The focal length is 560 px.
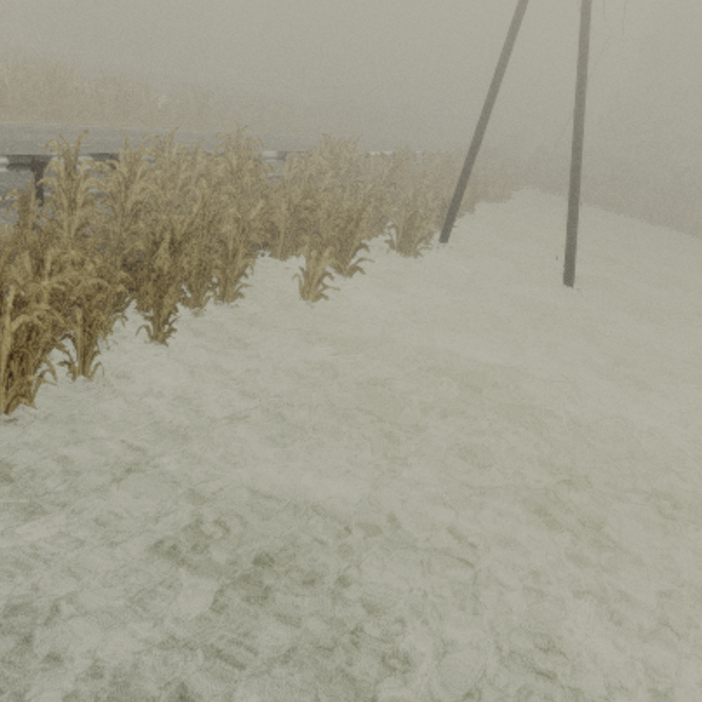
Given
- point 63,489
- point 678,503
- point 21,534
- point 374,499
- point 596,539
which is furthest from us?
point 678,503

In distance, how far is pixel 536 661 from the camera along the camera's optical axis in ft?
15.8

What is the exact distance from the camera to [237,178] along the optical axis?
11150 mm

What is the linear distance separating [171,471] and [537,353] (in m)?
8.14

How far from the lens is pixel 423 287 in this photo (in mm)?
13609

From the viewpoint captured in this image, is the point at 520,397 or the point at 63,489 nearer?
the point at 63,489

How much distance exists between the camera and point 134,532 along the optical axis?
4.83 metres

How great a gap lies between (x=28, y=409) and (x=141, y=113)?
24.7 metres

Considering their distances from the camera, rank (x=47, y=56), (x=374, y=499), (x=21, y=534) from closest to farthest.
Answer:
(x=21, y=534) → (x=374, y=499) → (x=47, y=56)

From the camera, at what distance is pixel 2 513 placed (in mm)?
4616

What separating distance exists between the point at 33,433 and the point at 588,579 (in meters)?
5.87

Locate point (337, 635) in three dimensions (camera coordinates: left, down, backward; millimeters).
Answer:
(119, 2265, -4509)

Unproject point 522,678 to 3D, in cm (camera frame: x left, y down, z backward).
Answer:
(-136, 263, -464)

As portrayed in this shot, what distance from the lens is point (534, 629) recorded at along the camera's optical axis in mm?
5119

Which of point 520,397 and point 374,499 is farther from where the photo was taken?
point 520,397

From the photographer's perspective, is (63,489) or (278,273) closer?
(63,489)

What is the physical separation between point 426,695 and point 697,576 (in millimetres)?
3881

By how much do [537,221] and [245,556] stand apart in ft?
94.0

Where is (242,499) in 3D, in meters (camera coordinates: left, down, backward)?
(1.10, 1.48, -5.55)
